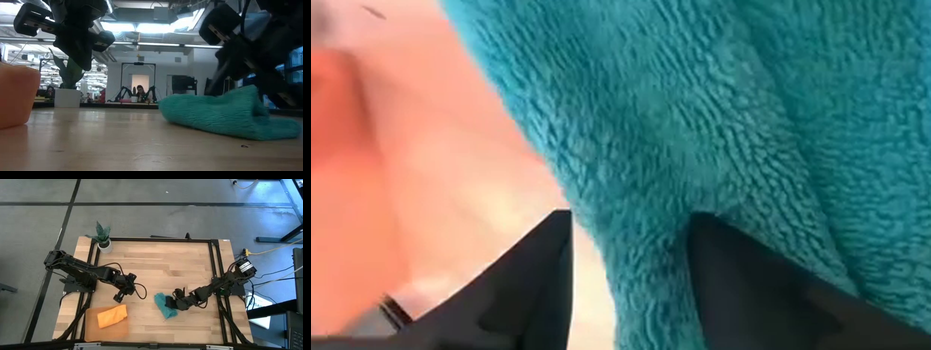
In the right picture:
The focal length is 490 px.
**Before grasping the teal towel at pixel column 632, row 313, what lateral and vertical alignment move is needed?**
left: 0.2 cm, down: 1.9 cm

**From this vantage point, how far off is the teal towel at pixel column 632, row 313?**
about 11.2 cm

